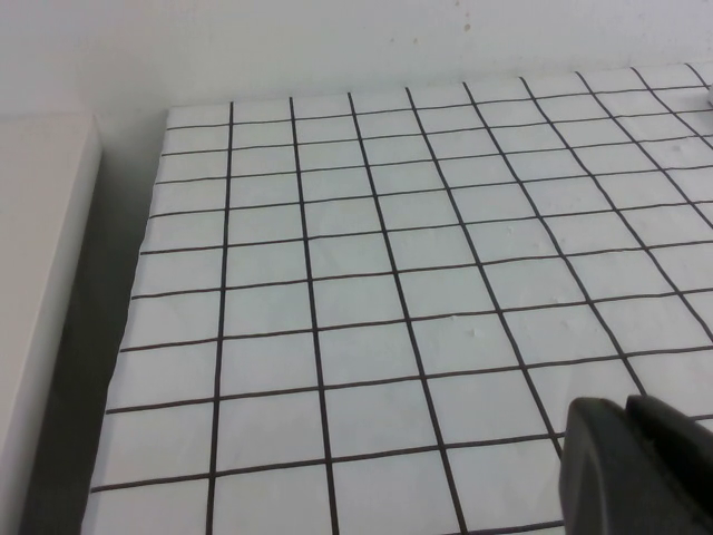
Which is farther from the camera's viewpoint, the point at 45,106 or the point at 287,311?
the point at 45,106

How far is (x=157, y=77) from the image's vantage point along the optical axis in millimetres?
557

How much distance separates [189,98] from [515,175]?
0.28 m

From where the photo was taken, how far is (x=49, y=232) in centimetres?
44.2

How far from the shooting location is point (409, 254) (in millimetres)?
411

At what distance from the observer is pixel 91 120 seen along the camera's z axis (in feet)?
1.85

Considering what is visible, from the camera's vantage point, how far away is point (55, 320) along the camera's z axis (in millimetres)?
396

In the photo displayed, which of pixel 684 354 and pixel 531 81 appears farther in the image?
pixel 531 81

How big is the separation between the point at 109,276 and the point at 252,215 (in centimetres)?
29.4

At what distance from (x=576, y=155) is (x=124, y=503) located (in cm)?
37.9

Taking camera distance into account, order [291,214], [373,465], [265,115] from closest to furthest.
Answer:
[373,465] < [291,214] < [265,115]

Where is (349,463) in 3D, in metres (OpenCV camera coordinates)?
(-0.001, 0.083, 0.300)

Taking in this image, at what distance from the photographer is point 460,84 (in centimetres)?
58.8

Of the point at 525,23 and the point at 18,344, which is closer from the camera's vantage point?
the point at 18,344

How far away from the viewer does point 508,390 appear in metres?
0.33

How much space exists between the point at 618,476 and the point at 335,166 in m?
0.42

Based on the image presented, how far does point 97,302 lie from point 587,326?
50.8 cm

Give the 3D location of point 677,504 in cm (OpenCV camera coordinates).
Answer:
(3.7, 2.6, 7.8)

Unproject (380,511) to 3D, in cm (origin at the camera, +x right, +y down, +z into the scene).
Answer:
(1.2, 9.8, 28.2)

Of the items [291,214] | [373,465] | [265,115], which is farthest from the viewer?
[265,115]

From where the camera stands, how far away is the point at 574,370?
0.34 meters

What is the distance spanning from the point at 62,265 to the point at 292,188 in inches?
6.20

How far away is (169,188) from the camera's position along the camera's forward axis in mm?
477
